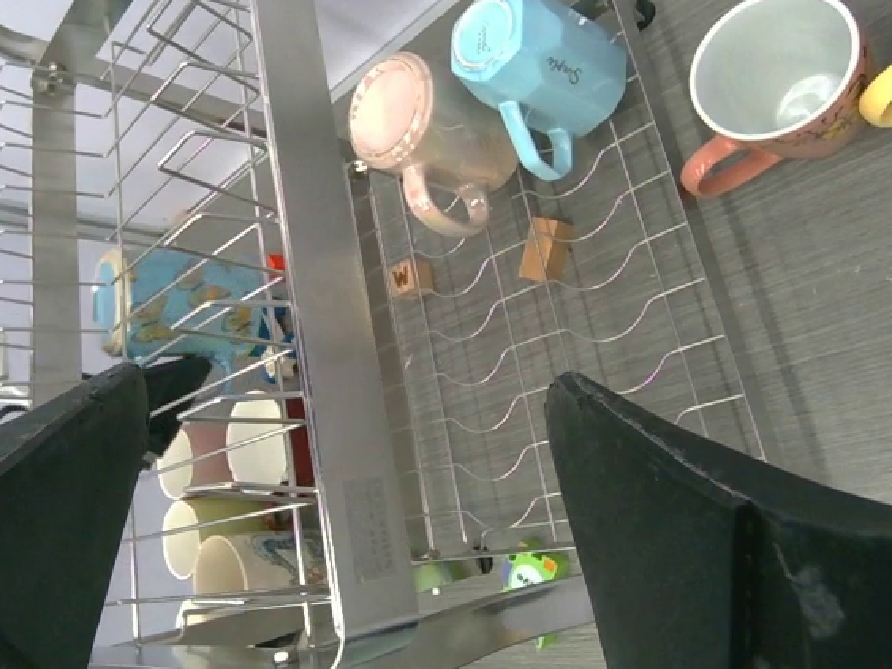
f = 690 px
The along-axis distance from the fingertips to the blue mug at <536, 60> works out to 12.1 inches.
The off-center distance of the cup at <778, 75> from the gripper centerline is 10.3 inches right.
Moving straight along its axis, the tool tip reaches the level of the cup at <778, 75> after 11.4 inches.
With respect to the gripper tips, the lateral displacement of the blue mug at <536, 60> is 4.6 inches right.
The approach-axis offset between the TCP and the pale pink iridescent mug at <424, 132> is 12.2 inches.
